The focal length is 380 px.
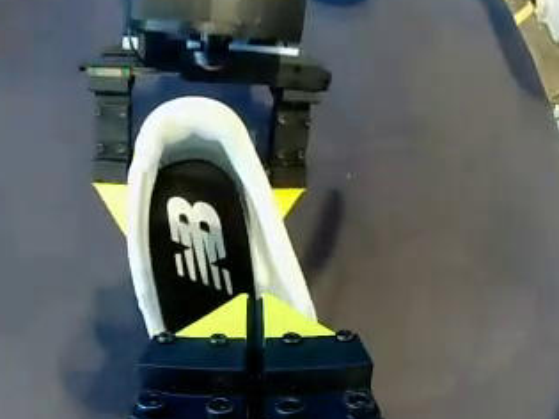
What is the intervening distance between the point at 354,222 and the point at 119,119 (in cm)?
17.8

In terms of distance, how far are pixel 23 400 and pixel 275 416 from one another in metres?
0.24

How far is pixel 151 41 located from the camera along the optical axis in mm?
171

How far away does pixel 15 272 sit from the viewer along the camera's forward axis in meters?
0.21

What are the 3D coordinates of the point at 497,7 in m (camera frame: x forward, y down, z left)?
(0.375, -0.246, -0.291)

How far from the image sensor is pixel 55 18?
24.9 centimetres

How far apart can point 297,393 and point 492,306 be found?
0.29 meters

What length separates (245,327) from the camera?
0.325 ft

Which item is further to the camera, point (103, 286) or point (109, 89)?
point (103, 286)

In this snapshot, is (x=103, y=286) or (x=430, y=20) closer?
(x=103, y=286)

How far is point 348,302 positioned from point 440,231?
3.93 inches

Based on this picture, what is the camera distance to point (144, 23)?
11.1cm

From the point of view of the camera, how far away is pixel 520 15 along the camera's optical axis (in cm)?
154.6

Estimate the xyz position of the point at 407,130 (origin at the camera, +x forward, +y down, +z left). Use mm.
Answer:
(302, -64, -110)

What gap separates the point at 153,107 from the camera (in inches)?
10.10

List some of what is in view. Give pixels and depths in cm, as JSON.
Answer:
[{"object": "insole", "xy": [210, 240], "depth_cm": 21.3}]

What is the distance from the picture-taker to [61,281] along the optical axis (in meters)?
0.22

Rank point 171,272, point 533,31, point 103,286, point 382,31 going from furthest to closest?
point 533,31, point 382,31, point 103,286, point 171,272
